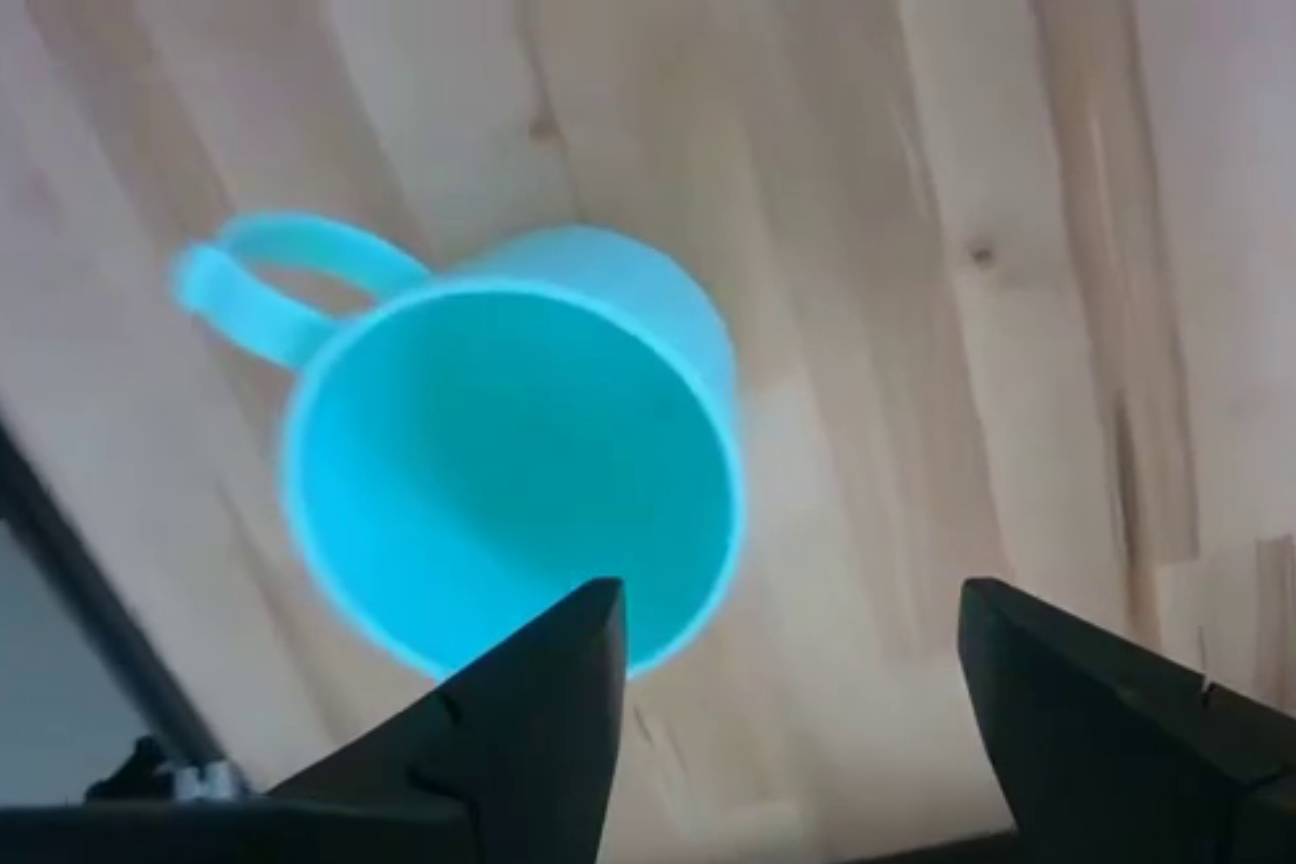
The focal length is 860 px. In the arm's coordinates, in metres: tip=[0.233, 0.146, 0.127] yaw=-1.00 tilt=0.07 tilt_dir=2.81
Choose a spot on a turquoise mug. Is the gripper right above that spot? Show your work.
Turquoise mug: pixel (517, 430)
Spot straight below the gripper: (803, 341)
Offset right in the image: about -0.078 m
Offset up in the image: about -0.024 m
Image right, in the arm's axes = (cos(yaw), sin(yaw)) = (cos(-1.00), sin(-1.00)) = (0.540, -0.841)
Image up, in the arm's axes = (-sin(yaw), cos(yaw)) = (0.841, 0.540)
Move = offset right * image right + offset up * image up = -0.078 * (0.540, -0.841) + (-0.024) * (0.841, 0.540) = (-0.062, 0.053) m
Target = tip + move = (0.233, 0.146) + (-0.062, 0.053) = (0.171, 0.199) m
Length of the move = sqrt((-0.062)^2 + 0.053^2) = 0.082 m
Lined up (within 0.02 m)? 0.082 >= 0.02, so no
